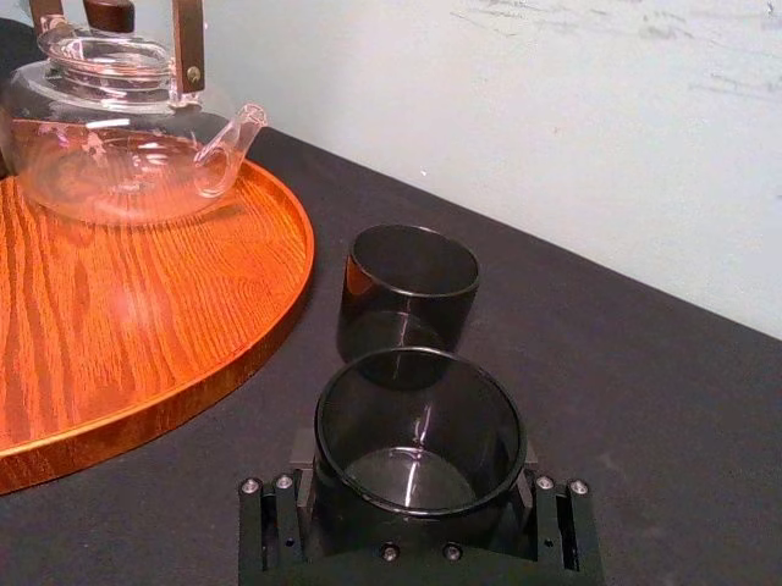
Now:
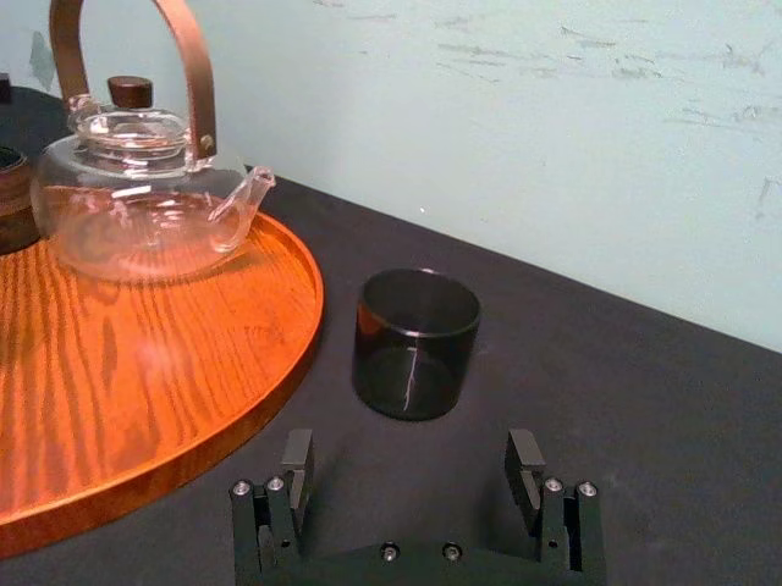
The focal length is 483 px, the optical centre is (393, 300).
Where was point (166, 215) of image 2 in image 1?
[148, 158]
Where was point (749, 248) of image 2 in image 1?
[765, 230]
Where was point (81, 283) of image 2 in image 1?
[52, 223]
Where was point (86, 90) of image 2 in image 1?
[59, 11]
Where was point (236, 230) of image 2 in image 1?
[223, 175]
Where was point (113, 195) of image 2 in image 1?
[87, 127]
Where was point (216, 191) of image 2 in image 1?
[203, 131]
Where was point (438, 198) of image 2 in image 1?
[441, 159]
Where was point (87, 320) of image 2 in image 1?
[57, 262]
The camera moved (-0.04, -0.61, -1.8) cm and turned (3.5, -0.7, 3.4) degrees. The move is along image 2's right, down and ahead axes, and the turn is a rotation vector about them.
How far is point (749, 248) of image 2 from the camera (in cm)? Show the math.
Match in image 1: (765, 230)
Lens distortion: small
With the camera's turn undone = (765, 230) rotated by (-3.5, 0.7, -3.4) degrees = (767, 237)
Shift in x = 767 - 749 = 18 px
Pixels from centre = 767 - 393 = 374 px
Depth = (focal length * move right - pixels from centre * move ahead) / shift = (483 * (-0.04) - 374 * (-1.8)) / 18 = (-19.32 - (-673.2)) / 18 = 653.88 / 18 = 36.3 cm
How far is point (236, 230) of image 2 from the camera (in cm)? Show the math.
Match in image 1: (223, 175)
Lens distortion: small
With the camera's turn undone = (223, 175) rotated by (-3.5, 0.7, -3.4) degrees = (226, 216)
Shift in y = 216 - 230 = -14 px
Pixels from centre = 216 - 300 = -84 px
Depth = (focal length * move down - pixels from centre * move ahead) / shift = (483 * (-0.61) - (-84) * (-1.8)) / (-14) = (-294.63 - 151.2) / (-14) = -445.83 / (-14) = 31.8 cm
